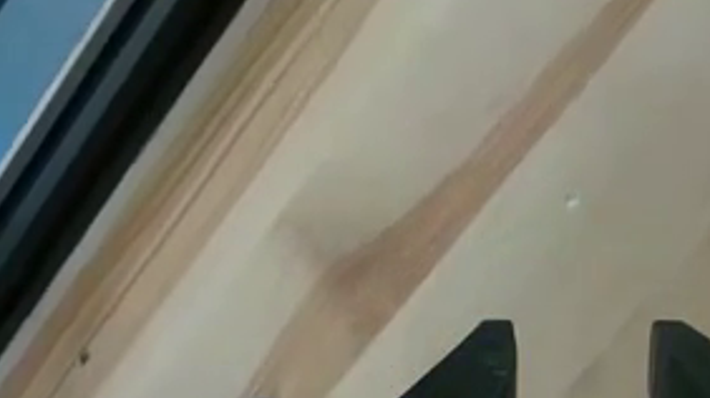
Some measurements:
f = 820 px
Give me the range from the camera to the spot at (89, 323). (in cm) Leave out the unit.
26.2
Give me the range from the camera to the spot at (519, 119). (in cm) Leave out the unit.
19.1
Give me the range from the camera to the spot at (76, 381). (in cm) Leave out the unit.
26.3
Give me the range from the camera to the spot at (195, 192). (in cm) Leave out the unit.
24.5
